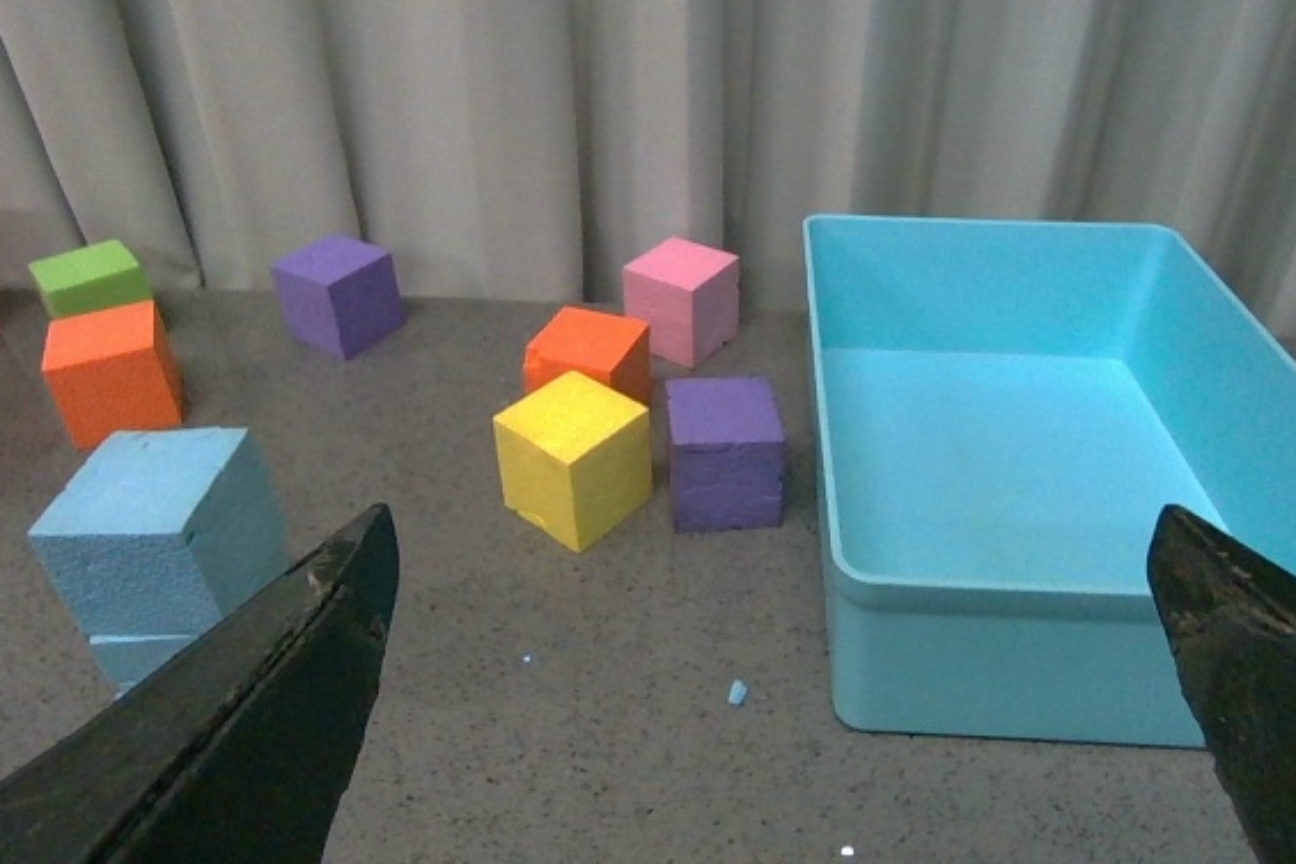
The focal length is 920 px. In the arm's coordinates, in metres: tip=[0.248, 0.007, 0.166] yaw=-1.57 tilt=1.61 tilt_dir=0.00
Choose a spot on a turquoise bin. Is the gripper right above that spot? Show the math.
Turquoise bin: pixel (1044, 555)
Going straight down, the gripper lands: below the picture
Offset right in the picture: about 0.173 m
Offset up in the picture: about 0.284 m
Picture right, in the arm's axes = (cos(yaw), sin(yaw)) = (cos(-1.57), sin(-1.57)) = (0.001, -1.000)
Picture up, in the arm's axes = (-sin(yaw), cos(yaw)) = (1.000, 0.001)
Move = offset right * picture right + offset up * picture up = 0.173 * (0.001, -1.000) + 0.284 * (1.000, 0.001) = (0.284, -0.173) m
New position = tip + move = (0.248, 0.007) + (0.284, -0.173) = (0.532, -0.166) m
Distance to move = sqrt(0.284^2 + (-0.173)^2) = 0.333 m
Lined up (within 0.02 m)? 0.333 >= 0.02, so no
